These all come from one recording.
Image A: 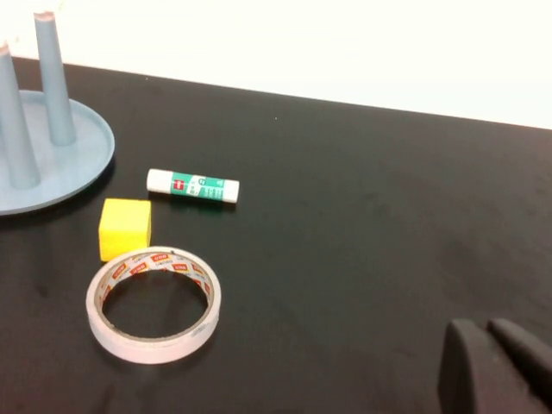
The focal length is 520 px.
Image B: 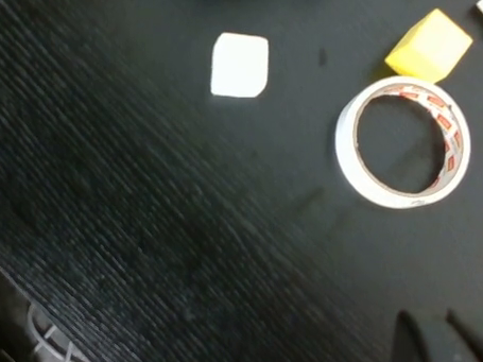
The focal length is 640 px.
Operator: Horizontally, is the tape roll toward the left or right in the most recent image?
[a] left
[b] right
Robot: b
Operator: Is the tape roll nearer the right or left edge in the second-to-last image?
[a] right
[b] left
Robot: b
